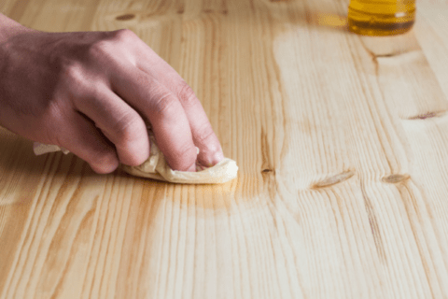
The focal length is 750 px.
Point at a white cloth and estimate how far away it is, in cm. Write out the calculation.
Position in the image: (163, 169)
Edges: (33, 149), (234, 177)
Span in pixels = √((234 − 33)² + (177 − 149)²) = 203 px
Actual span ≈ 13.0 cm
Depth = focal length × actual span ÷ span in pixels = 750 × 13.0 ÷ 203 = 48.0 cm
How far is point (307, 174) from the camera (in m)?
0.487
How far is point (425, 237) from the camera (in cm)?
43.8
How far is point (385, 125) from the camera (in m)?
0.529
